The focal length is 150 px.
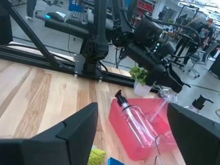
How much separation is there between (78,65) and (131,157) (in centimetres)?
44.2

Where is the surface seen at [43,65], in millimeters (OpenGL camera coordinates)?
(-273, 71, -634)

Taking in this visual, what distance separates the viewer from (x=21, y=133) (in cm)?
37.1

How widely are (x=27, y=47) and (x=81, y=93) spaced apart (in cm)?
35.4

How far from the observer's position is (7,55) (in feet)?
1.961

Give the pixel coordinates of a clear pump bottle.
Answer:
(137,124)

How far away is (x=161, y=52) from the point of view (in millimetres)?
423

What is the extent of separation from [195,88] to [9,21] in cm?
407.4

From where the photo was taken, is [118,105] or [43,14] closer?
[118,105]

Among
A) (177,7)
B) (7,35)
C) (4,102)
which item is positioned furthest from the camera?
(177,7)

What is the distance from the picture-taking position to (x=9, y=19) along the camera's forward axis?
1.980ft

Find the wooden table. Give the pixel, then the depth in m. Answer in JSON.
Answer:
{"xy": [27, 96], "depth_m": 0.480}

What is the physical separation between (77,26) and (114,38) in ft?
2.376

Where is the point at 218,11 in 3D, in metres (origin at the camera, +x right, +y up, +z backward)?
(3.591, 2.347, -4.709)

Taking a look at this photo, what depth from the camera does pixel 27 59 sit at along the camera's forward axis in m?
0.621

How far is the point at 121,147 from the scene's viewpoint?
1.405ft

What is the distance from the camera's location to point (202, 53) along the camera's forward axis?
4.868 meters

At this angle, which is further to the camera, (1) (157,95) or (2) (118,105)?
(1) (157,95)

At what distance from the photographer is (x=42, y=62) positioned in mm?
633
